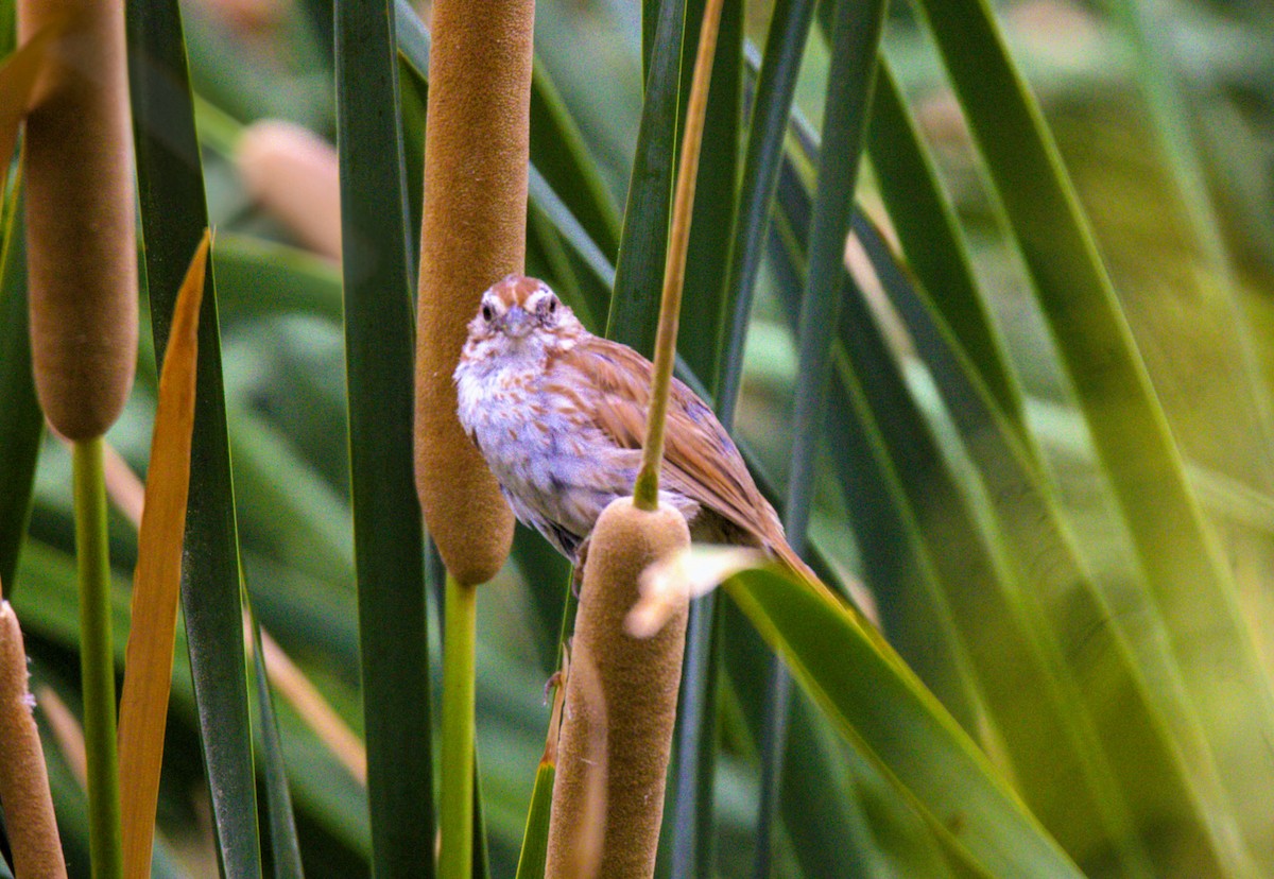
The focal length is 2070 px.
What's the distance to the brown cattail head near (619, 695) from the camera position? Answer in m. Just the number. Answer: 0.348
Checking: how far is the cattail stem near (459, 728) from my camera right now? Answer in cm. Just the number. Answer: 42.0
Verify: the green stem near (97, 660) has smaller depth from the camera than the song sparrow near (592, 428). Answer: yes
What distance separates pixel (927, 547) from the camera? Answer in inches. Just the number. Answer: 21.1
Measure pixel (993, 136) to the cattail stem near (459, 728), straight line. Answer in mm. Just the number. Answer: 195
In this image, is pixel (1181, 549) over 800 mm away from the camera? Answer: no
